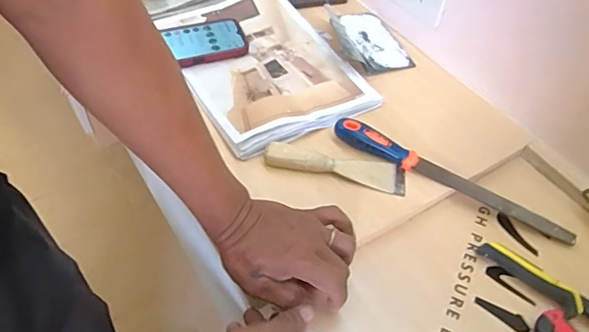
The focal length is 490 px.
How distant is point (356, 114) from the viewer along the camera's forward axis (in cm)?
63.3

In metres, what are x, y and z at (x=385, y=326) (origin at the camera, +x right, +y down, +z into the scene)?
(0.089, 0.157, 0.478)

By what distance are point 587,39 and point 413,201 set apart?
0.299m

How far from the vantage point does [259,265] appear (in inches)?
17.22

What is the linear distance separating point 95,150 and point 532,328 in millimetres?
1553

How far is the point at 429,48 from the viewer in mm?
741

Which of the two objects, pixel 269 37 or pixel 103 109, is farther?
pixel 269 37

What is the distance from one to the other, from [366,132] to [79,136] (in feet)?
4.610

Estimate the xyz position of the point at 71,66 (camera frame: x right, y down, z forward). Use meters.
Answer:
(-0.158, -0.071, 0.346)

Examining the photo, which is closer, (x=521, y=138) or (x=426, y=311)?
(x=426, y=311)

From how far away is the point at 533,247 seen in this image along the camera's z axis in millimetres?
544

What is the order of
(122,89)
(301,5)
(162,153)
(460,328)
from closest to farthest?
(122,89)
(162,153)
(460,328)
(301,5)

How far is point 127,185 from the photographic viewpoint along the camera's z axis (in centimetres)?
167.0

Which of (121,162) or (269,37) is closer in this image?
(269,37)

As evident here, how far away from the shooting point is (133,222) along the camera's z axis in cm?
161.6

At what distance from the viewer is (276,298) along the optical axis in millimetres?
449

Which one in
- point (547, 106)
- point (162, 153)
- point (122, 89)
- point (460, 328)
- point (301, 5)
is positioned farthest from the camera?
point (301, 5)

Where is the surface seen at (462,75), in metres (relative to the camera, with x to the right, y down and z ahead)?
(0.249, -0.135, 0.722)

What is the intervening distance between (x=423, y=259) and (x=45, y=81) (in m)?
1.625

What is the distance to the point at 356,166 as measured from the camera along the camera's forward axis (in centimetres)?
57.3

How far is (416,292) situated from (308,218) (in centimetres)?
13.5

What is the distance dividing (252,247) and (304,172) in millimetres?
151

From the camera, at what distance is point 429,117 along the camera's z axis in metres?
0.648
